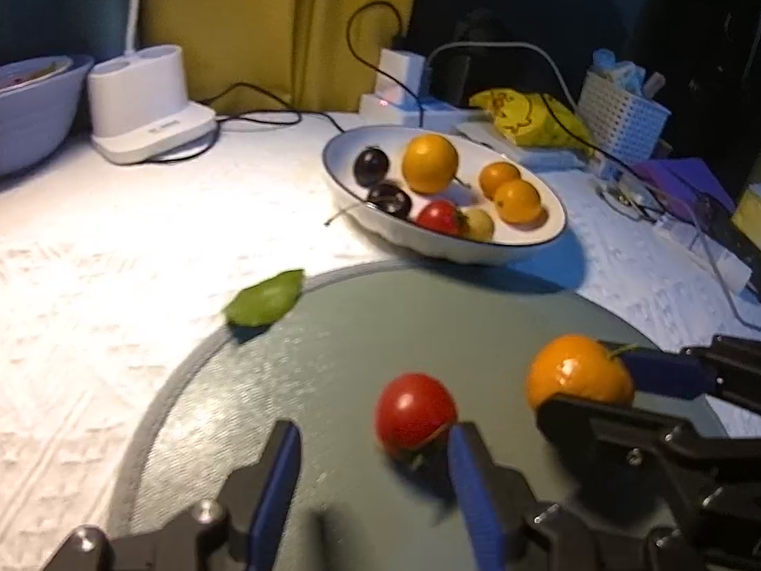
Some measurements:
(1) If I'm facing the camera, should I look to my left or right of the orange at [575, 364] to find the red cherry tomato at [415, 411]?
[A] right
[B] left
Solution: A
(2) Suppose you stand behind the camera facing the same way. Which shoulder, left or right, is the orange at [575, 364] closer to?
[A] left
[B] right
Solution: B
